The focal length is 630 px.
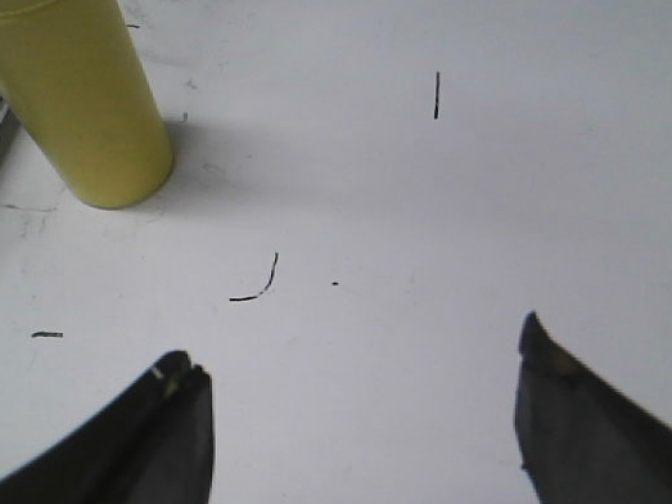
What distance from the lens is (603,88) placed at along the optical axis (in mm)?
401

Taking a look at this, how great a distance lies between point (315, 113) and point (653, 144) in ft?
0.681

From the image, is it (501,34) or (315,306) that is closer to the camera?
(315,306)

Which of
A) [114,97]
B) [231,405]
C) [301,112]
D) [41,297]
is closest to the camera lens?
[114,97]

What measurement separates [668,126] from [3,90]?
1.206 ft

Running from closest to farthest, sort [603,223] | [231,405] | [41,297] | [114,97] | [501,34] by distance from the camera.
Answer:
[114,97], [231,405], [41,297], [603,223], [501,34]

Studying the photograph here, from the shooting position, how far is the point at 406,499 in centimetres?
29.6

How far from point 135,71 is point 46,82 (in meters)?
0.045

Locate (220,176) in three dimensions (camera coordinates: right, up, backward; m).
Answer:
(-0.067, 0.044, -0.369)

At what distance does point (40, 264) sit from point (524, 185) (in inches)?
10.77

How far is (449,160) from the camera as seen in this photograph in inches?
14.82

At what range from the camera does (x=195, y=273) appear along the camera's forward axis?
1.127 feet

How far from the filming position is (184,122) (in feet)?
1.263

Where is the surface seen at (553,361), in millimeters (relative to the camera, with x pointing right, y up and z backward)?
(35, -17, -102)

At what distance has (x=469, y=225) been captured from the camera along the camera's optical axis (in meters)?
0.358

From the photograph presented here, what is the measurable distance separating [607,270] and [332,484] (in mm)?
184

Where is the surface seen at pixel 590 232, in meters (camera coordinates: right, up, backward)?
(0.144, 0.011, -0.356)

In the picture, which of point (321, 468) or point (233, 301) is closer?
point (321, 468)

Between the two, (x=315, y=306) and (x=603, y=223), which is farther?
(x=603, y=223)

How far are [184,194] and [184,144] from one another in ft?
0.114

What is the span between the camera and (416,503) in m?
0.296

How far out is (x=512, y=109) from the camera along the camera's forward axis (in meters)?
0.393

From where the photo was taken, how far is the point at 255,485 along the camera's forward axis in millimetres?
298
